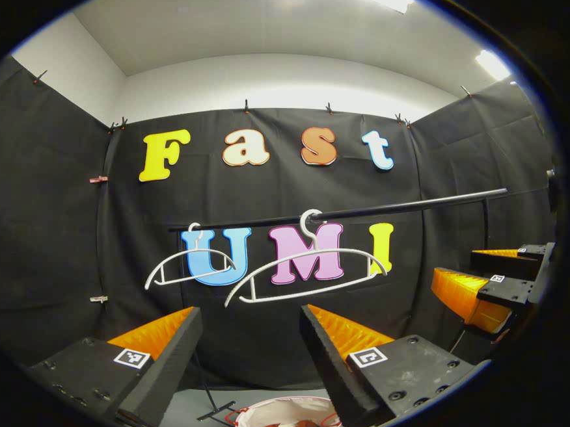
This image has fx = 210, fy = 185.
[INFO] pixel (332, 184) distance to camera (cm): 105.5
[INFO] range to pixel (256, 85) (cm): 134.3
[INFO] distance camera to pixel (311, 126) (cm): 110.3
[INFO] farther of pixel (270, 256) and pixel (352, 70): pixel (352, 70)
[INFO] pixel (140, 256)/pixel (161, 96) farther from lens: pixel (161, 96)
